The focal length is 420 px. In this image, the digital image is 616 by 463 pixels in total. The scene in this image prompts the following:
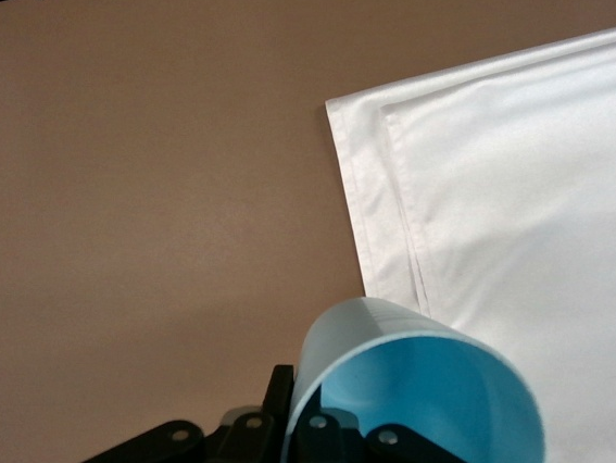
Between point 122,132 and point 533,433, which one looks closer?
point 533,433

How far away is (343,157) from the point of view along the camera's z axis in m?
0.347

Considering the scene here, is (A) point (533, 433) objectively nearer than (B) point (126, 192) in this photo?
Yes

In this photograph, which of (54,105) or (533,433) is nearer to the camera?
(533,433)

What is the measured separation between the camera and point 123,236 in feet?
1.232

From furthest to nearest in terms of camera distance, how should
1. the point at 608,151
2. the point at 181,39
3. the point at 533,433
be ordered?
the point at 181,39 > the point at 608,151 > the point at 533,433

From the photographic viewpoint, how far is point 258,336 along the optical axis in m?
0.365

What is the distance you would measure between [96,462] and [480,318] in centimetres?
31.0

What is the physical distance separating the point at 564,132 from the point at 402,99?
0.430ft

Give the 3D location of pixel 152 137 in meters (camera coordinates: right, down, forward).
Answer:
(-0.134, -0.081, 0.370)

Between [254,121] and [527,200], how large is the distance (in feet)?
0.766

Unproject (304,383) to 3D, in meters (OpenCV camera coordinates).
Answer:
(-0.001, 0.049, 0.133)

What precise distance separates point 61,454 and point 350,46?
1.467 ft

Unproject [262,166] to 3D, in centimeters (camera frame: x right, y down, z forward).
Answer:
(-3.8, -5.4, 35.9)

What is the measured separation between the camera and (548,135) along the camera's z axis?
329mm

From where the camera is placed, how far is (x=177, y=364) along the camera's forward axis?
1.227 feet

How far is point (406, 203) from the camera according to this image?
34.4 cm

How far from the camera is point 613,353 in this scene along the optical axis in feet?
1.082

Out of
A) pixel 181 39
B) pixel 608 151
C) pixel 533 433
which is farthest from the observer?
pixel 181 39

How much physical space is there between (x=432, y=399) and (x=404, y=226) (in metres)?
0.181

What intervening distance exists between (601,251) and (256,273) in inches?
11.14

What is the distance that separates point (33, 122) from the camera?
38.2cm

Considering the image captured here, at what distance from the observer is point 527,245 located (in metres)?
0.334
